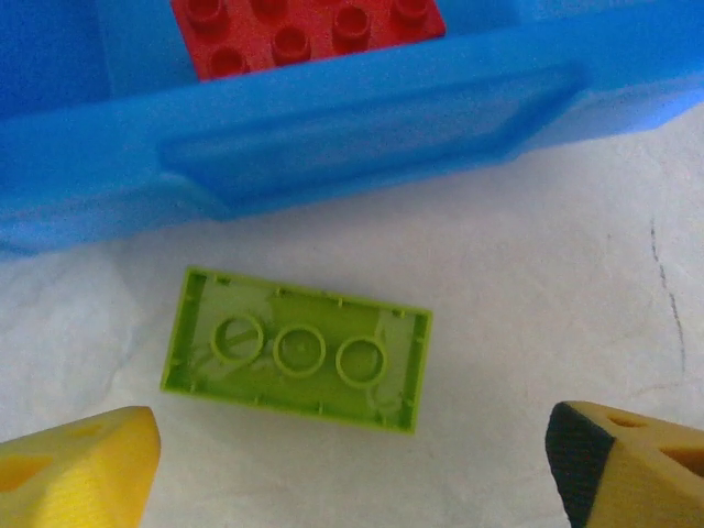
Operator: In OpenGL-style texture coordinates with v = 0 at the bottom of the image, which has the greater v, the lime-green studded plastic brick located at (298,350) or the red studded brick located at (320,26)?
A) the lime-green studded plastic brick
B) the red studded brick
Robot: B
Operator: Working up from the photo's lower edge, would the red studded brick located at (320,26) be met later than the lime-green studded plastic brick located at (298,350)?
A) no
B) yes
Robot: B
